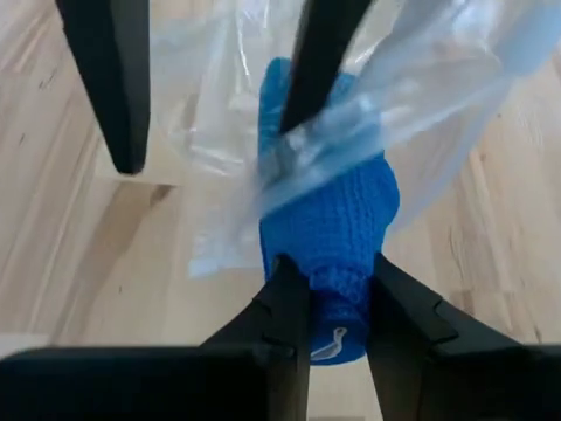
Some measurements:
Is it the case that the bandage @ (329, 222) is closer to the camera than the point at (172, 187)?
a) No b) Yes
b)
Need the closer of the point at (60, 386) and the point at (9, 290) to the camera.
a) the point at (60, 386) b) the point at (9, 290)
a)
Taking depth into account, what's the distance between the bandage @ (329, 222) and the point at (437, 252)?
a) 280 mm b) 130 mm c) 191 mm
b)
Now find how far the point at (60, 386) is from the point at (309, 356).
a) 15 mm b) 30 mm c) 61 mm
c)
